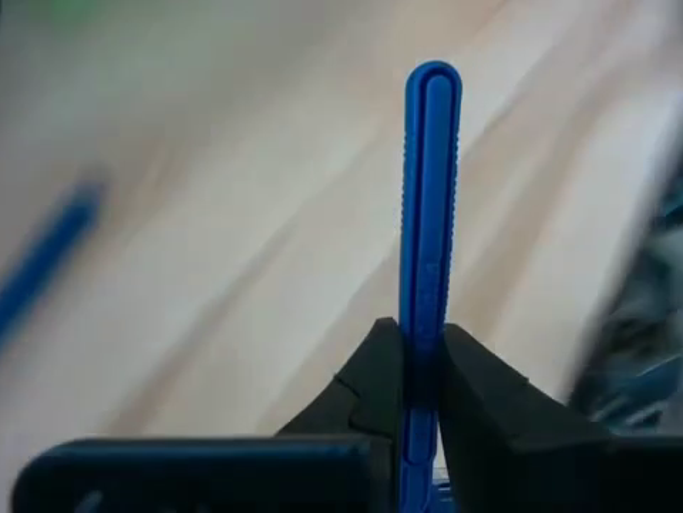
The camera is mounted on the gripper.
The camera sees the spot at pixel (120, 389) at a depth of 17.1 cm.
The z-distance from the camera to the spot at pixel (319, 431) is 5.9 cm.
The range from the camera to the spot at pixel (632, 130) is 32.8 cm.
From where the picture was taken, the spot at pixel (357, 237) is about 22.0 cm away.
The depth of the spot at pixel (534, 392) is 6.9 cm.
